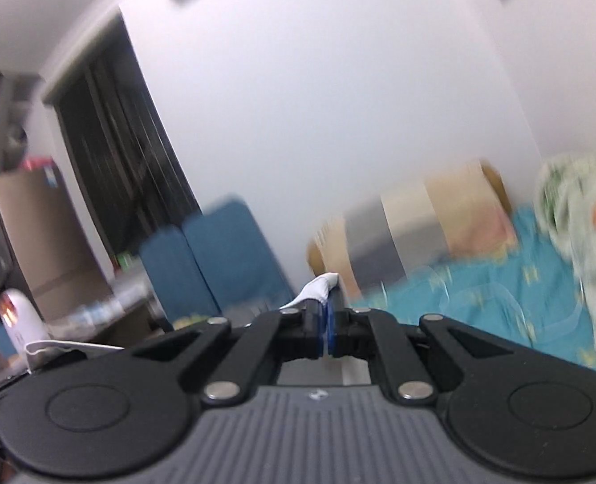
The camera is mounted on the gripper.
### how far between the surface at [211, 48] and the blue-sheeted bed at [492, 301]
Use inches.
62.1

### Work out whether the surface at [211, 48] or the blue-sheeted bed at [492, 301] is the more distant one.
surface at [211, 48]

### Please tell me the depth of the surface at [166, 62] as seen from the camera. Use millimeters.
1461

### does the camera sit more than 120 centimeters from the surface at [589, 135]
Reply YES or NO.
NO

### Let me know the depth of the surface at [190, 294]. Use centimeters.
158.5

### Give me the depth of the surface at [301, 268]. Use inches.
60.7

